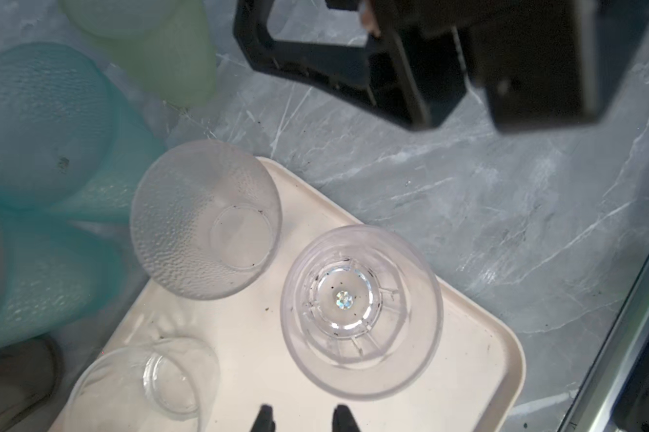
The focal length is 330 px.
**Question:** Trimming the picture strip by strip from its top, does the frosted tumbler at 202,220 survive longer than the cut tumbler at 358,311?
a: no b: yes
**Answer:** a: no

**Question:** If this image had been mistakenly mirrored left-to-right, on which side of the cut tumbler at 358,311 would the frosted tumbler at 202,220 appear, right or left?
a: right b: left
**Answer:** a: right

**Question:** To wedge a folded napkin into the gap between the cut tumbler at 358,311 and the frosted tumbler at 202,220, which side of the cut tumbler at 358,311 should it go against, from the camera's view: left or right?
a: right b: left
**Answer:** b: left

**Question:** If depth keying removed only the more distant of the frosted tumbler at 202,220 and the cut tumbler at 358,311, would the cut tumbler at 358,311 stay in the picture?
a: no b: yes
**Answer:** a: no

